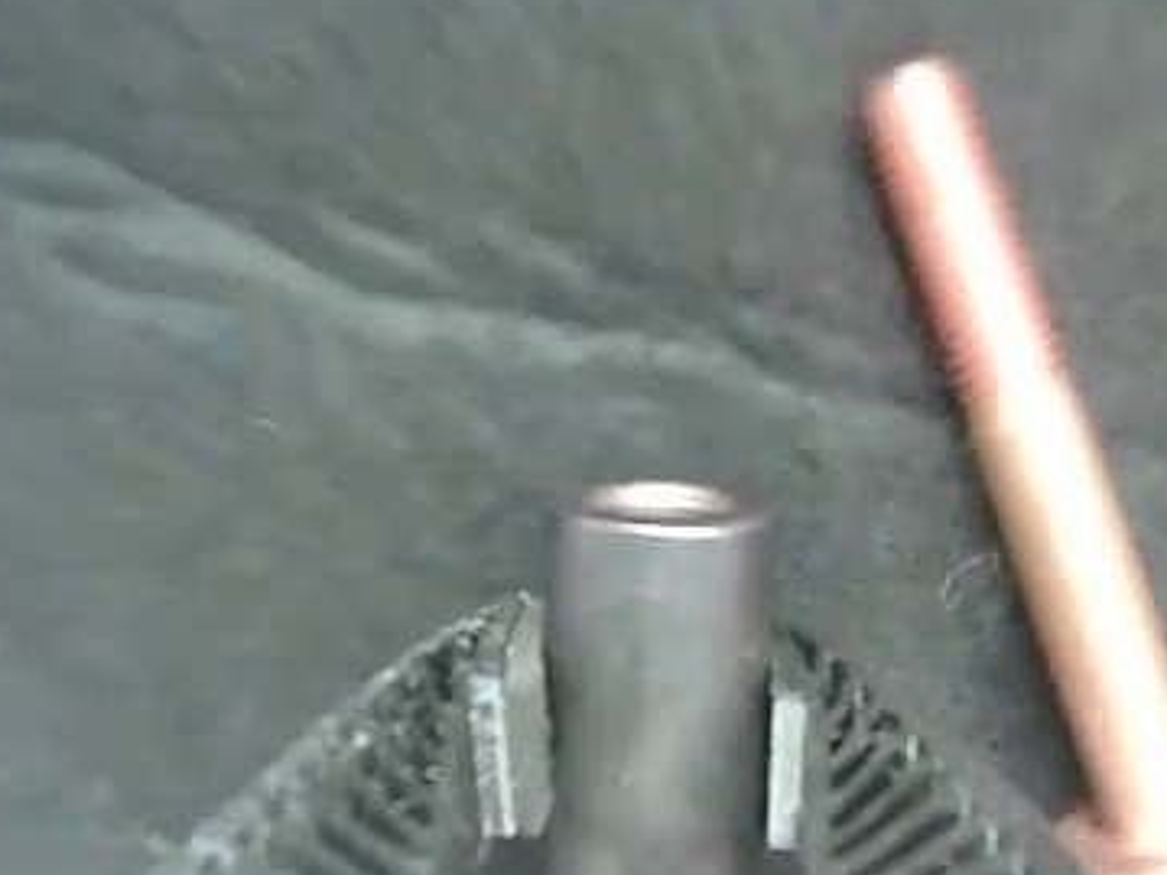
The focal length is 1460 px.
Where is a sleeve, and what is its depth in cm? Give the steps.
Position in the image: (658, 723)
Endpoints: (554, 723), (765, 723)
Apparent size = 765 − 554 = 211 px
Physical size ≈ 1.7 cm
Depth = focal length × physical size / apparent size = 1460 × 1.7 / 211 = 11.8 cm
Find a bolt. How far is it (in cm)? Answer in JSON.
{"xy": [1051, 518], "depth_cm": 12.4}
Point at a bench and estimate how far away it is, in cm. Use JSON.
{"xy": [138, 60], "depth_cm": 13.5}
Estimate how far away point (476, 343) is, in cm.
13.6
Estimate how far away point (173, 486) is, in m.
0.144
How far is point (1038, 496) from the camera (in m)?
0.124
